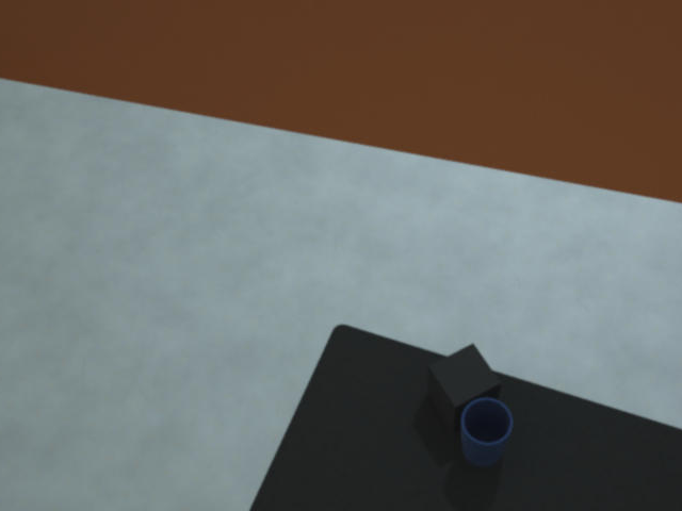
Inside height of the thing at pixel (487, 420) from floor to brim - 7 centimetres
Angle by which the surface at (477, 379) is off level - 0 deg
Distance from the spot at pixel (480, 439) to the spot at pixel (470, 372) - 8 centimetres
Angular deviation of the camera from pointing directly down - 35 deg
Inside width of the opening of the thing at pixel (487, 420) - 5 centimetres
